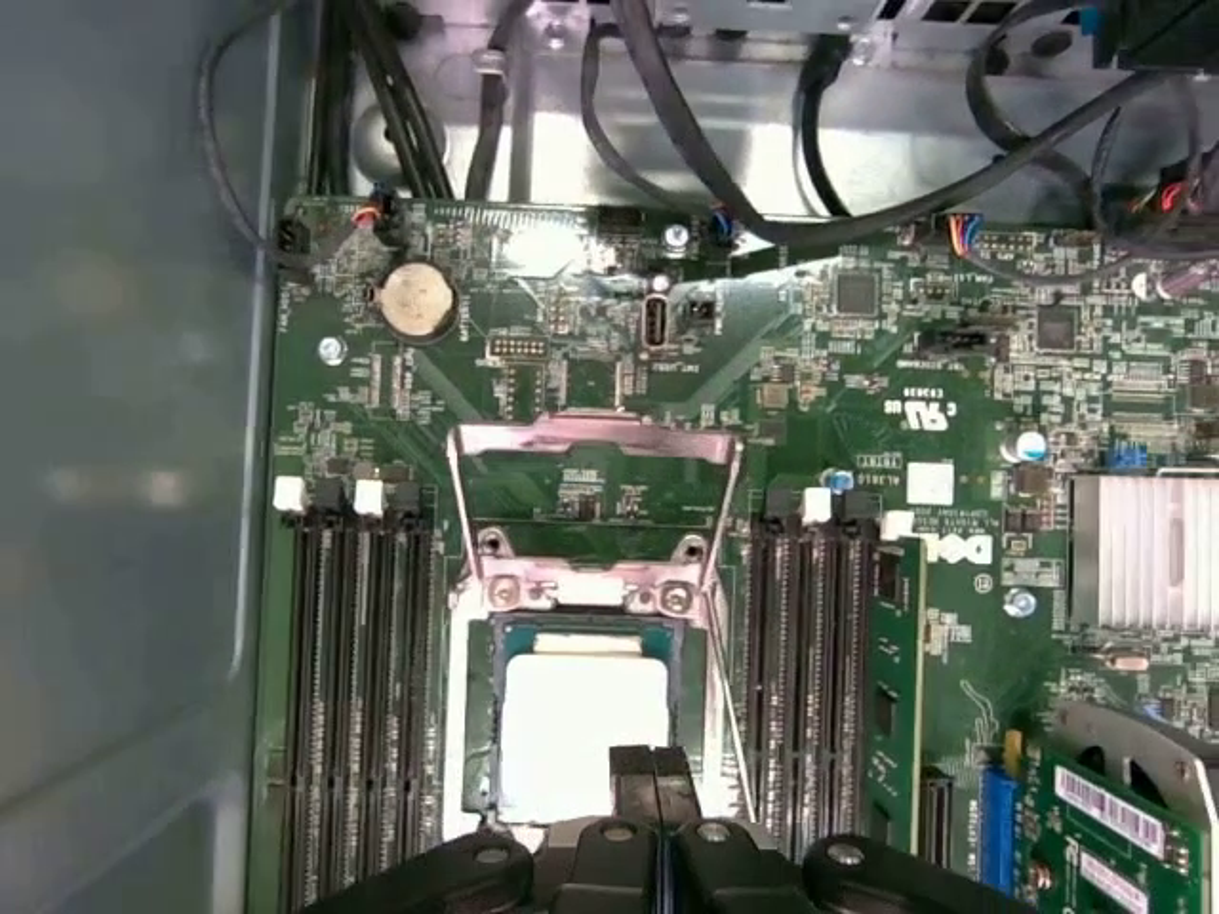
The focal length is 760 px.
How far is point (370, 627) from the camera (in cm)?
20.3
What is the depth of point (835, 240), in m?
0.206
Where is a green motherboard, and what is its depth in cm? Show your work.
Pixel: (865, 427)
Edge pixels: (268, 555), (1071, 580)
Size in the image = √((1071 − 268)² + (580 − 555)²) = 803 px
True size ≈ 22.4 cm
Distance = focal length × true size / size in the image = 760 × 22.4 / 803 = 21.2 cm
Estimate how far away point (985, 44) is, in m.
0.206
